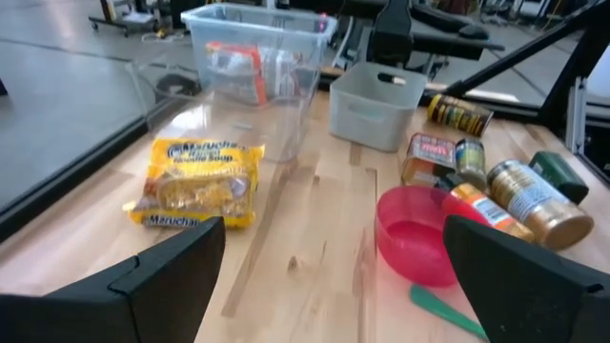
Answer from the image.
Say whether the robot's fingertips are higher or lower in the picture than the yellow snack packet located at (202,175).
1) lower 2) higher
1
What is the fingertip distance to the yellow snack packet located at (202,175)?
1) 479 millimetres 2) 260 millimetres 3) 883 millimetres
2
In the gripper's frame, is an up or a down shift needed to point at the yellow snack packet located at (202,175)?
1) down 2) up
1
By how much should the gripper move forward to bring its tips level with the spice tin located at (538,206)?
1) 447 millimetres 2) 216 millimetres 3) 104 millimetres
2
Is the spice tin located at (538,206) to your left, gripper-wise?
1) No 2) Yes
1
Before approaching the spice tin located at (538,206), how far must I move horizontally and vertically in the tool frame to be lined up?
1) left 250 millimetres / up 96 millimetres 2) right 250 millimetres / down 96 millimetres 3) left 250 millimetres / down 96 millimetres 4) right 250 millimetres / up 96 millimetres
2
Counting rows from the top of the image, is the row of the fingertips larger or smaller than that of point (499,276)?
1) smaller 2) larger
1
